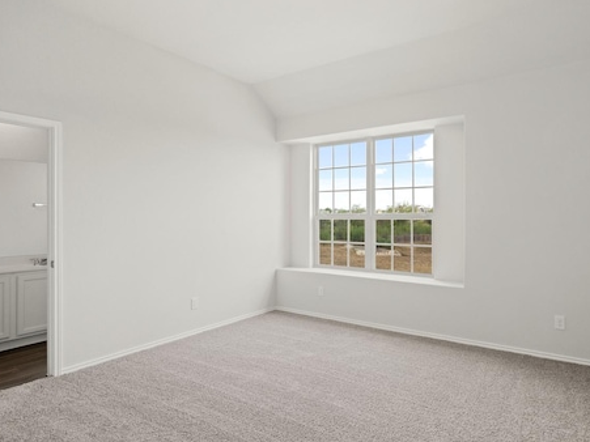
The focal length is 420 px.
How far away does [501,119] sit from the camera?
3.70m

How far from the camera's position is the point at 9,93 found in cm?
324

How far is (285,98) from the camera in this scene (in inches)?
201

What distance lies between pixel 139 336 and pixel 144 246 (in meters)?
0.84

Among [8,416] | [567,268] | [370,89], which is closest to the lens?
[8,416]

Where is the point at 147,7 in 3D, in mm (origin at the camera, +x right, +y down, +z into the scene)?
(-1135, -1666, 3350)

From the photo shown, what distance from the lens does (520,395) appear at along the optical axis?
278 centimetres

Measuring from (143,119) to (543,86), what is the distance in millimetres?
3640

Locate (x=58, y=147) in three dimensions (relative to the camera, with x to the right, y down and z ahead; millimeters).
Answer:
(-1841, -585, 3480)

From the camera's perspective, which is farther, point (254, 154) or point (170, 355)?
point (254, 154)

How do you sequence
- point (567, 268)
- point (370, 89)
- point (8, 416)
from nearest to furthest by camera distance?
point (8, 416), point (567, 268), point (370, 89)

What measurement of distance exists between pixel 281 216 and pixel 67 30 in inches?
121

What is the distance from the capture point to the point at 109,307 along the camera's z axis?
3843 millimetres

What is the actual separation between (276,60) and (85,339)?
3.12 meters

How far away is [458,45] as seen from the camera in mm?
3541

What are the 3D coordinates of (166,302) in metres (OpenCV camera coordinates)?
(-1.24, 0.80, 4.29)

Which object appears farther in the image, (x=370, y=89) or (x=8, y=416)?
(x=370, y=89)

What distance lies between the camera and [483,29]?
130 inches

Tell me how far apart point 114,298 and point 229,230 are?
1442 millimetres

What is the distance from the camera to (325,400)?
2855 mm

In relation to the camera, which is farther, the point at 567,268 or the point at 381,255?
the point at 381,255

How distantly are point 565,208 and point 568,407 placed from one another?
1.62 metres

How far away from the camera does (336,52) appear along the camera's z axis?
4.05 metres
